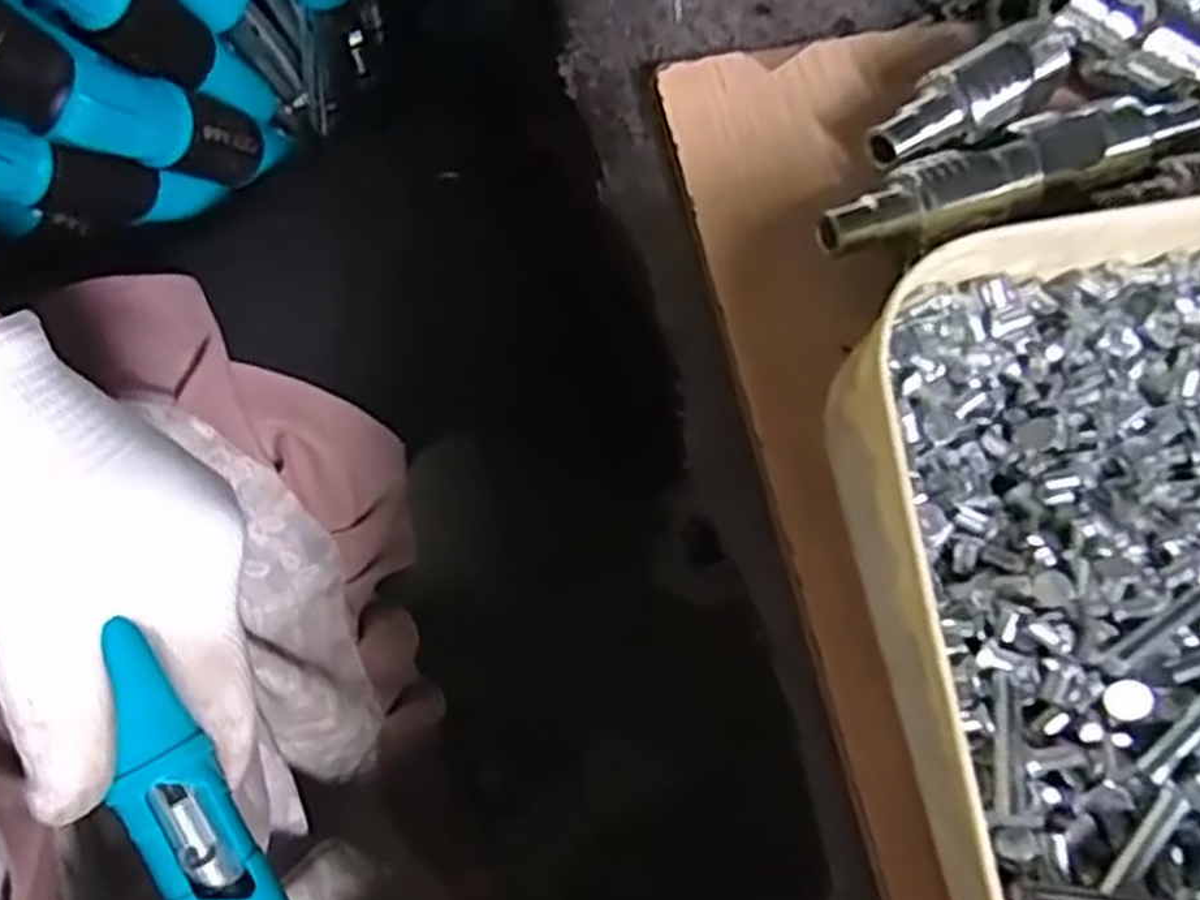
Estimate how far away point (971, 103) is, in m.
0.243
